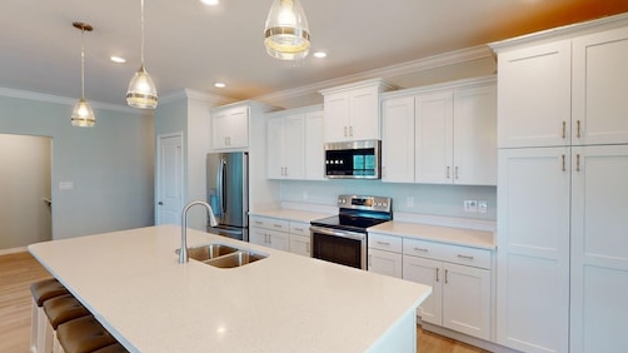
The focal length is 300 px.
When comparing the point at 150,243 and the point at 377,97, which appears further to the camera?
the point at 377,97

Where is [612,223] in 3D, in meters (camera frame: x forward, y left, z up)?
(1.76, -1.89, -0.30)

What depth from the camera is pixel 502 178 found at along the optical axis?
7.05ft

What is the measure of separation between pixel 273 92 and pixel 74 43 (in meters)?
2.28

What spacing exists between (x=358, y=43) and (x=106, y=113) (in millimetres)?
5002

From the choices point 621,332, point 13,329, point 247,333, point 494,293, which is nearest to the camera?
point 247,333

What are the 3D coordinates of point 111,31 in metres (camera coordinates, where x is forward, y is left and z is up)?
(2.56, 1.68, 1.21)

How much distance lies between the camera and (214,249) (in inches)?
93.0

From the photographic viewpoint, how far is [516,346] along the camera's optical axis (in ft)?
6.98

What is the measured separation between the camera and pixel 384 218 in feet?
11.1

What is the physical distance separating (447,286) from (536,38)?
2.02m

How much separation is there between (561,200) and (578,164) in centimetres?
26

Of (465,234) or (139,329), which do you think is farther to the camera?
(465,234)

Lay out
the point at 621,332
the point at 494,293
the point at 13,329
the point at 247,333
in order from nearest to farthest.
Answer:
the point at 247,333, the point at 621,332, the point at 494,293, the point at 13,329

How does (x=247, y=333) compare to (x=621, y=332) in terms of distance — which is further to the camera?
(x=621, y=332)

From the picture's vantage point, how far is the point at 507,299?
2149 mm

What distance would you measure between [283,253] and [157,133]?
4050 millimetres

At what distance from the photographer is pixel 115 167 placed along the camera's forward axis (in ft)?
18.6

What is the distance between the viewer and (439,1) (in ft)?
6.43

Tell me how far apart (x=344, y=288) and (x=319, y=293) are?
131 mm

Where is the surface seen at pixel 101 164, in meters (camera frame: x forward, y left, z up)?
(5.50, 3.74, 0.22)

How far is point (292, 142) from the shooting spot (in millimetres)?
4053

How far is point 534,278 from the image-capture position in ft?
6.66
